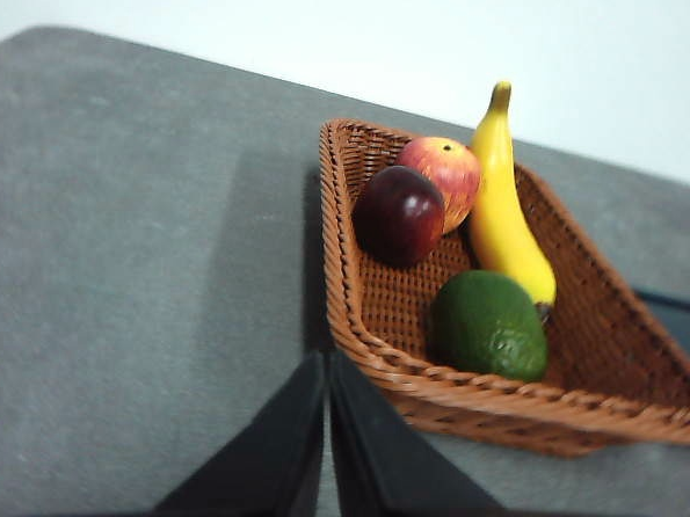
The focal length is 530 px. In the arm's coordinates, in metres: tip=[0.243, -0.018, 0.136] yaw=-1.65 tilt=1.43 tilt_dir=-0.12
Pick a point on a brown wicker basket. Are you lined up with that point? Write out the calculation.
Brown wicker basket: at (614, 386)
Spot straight below the gripper: below the image
Gap right in the image ≈ 0.186 m
Gap up in the image ≈ 0.124 m
Image right, in the arm's axes = (cos(yaw), sin(yaw)) = (cos(-1.65), sin(-1.65)) = (-0.079, -0.997)
Image up, in the arm's axes = (-sin(yaw), cos(yaw)) = (0.997, -0.079)
Move = gap right × image right + gap up × image up = 0.186 × (-0.079, -0.997) + 0.124 × (0.997, -0.079) = (0.109, -0.195) m
New position = tip + move = (0.243, -0.018) + (0.109, -0.195) = (0.352, -0.213) m
Length of the move = √(0.109² + (-0.195)²) = 0.223 m
Lined up (within 0.02 m)? 0.223 ≥ 0.02, so no
